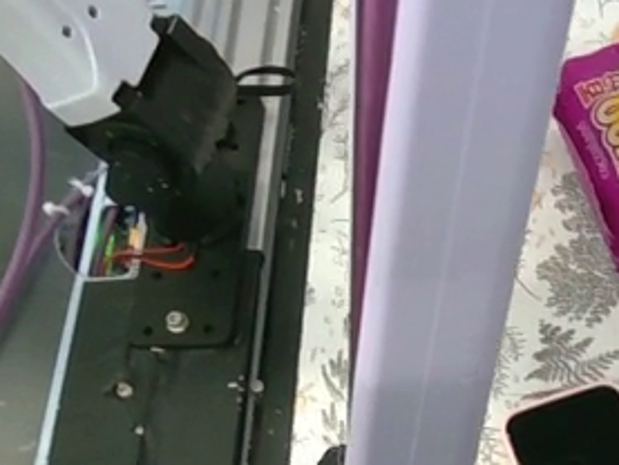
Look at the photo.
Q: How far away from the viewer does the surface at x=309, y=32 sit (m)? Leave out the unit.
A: 0.689
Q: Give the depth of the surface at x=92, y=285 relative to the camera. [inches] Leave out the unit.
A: 23.9
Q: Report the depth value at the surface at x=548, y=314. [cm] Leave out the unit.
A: 52.1
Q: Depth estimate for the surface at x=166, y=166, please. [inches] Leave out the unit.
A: 19.7
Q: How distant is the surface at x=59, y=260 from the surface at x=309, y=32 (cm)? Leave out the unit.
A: 25.0
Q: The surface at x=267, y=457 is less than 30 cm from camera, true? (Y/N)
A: N
